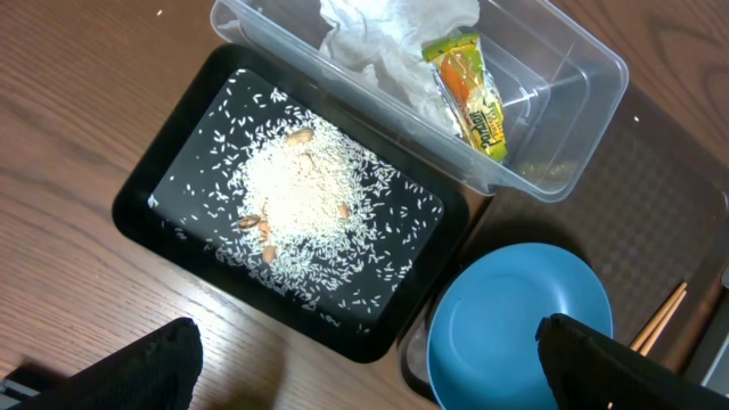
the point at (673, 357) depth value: 45.3 centimeters
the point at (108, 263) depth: 33.6 centimeters
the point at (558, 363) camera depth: 8.8 centimeters
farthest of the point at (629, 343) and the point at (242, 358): the point at (629, 343)
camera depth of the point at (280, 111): 34.9 centimeters
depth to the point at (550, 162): 33.1 centimeters
